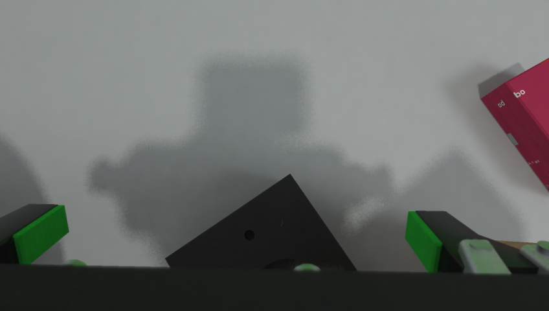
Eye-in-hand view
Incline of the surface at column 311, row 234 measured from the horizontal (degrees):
0
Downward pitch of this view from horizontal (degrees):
78
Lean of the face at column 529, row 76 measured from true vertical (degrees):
90
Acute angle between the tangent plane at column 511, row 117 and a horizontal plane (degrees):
90
